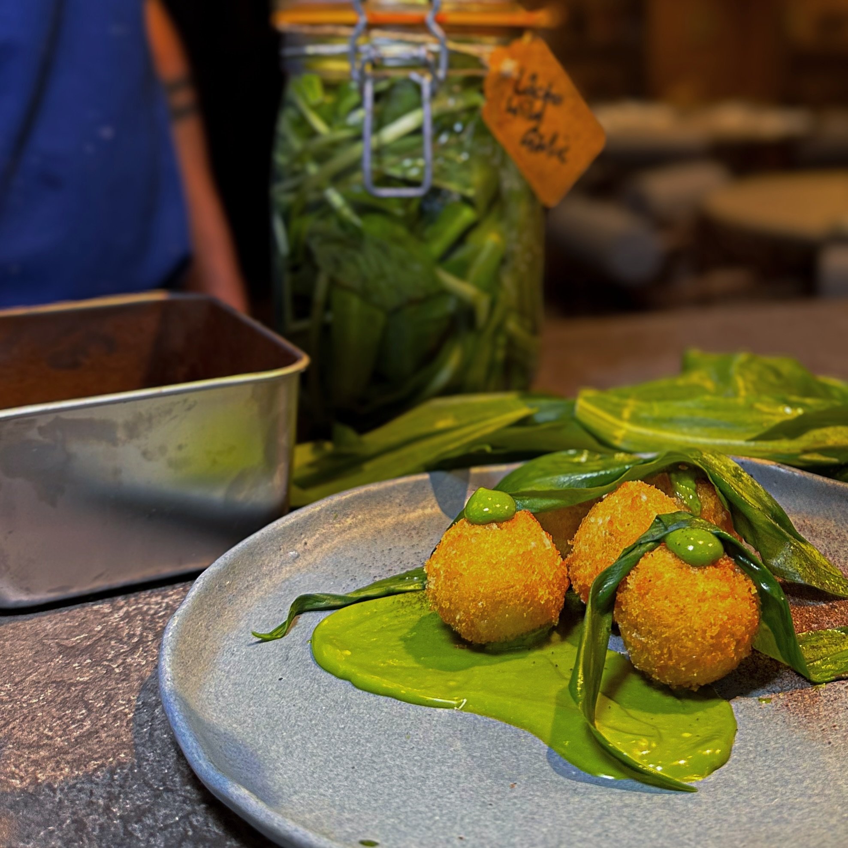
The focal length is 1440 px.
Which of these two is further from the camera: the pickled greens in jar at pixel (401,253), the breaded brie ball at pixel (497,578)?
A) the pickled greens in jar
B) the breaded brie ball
A)

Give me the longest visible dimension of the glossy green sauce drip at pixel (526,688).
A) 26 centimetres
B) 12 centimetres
B)

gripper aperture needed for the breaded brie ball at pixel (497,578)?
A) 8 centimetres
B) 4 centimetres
B)

